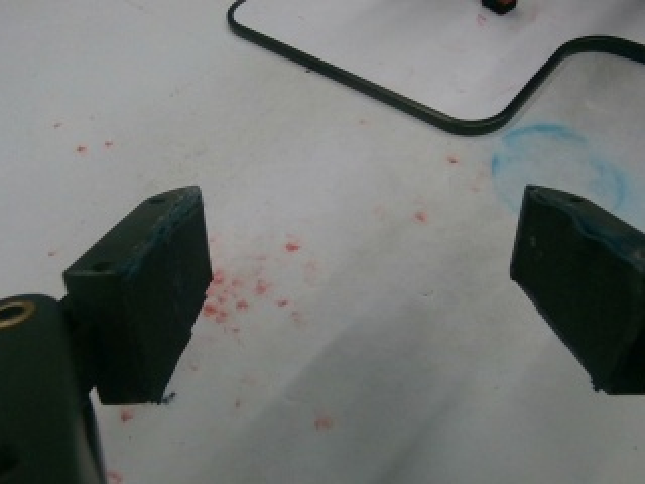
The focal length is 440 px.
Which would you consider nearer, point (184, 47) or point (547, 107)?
point (547, 107)

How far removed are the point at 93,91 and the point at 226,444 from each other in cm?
17.9

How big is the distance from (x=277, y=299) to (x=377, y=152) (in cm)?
7.1

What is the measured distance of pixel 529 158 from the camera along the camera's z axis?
0.160 m

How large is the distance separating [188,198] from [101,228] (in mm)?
88

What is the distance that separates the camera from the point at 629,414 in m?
0.110

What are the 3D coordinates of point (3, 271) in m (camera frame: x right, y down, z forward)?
(-0.114, 0.010, 0.160)

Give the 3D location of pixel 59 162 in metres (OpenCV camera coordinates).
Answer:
(-0.111, -0.034, 0.188)

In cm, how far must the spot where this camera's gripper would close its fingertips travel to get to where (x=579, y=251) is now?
4.8

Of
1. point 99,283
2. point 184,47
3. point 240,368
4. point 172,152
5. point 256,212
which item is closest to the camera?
point 99,283

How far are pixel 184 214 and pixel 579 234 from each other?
0.255 ft

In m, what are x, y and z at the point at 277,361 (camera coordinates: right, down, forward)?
(-0.013, 0.035, 0.129)

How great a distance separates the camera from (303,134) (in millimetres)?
180

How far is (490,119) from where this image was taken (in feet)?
0.551

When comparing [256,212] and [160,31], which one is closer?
[256,212]

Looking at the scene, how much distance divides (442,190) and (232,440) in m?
0.106

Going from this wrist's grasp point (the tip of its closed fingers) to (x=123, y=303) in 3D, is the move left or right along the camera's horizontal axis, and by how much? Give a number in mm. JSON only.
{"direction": "left", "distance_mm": 40}

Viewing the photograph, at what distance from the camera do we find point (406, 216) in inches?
5.98

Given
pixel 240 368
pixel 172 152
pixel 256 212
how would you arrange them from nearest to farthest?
pixel 240 368, pixel 256 212, pixel 172 152

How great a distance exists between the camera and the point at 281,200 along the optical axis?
0.534 feet

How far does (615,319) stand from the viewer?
2.88 inches

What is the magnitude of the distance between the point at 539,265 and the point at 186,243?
74 millimetres

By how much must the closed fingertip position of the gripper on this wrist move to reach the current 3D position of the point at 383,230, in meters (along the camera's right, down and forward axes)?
(0.012, 0.001, 0.042)

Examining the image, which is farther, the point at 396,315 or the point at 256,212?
the point at 256,212

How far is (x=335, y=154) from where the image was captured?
0.172m

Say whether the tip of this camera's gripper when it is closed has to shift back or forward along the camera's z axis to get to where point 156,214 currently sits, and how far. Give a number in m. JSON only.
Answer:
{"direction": "back", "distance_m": 0.020}

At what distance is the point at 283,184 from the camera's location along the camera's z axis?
167mm
